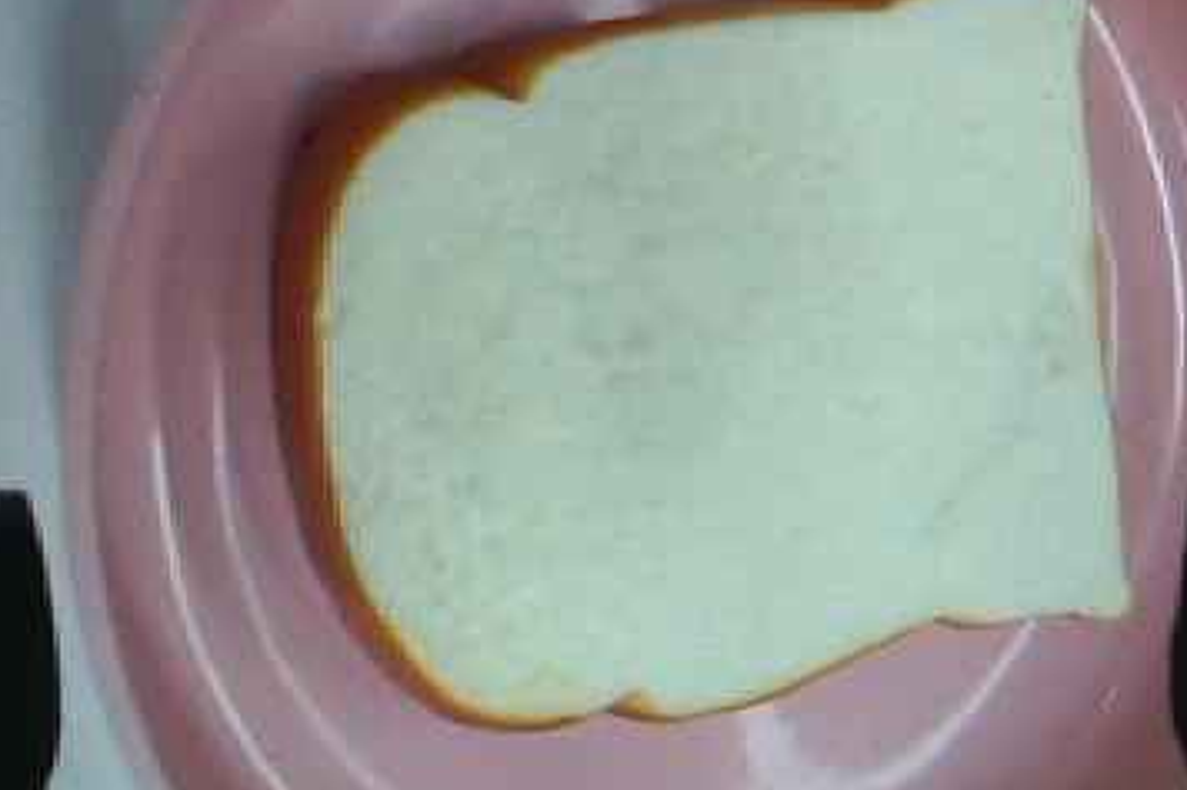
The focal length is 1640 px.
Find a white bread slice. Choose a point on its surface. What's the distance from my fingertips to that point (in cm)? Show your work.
Where the fingertips would meet: pixel (606, 593), depth ≈ 12.1 cm
White bread slice: pixel (691, 331), depth ≈ 23.2 cm
Forward = object depth - fingertip depth = 23.2 - 12.1 = 11.1 cm
Right of the fingertips ≈ 1.2 cm
Down from the fingertips ≈ -0.8 cm
Straight-line distance = sqrt(forward^2 + right^2 + down^2) = sqrt(11.1^2 + 1.2^2 + (-0.8)^2) = 11.2 cm
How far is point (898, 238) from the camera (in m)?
0.243
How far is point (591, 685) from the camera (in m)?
0.232
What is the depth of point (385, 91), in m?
0.227
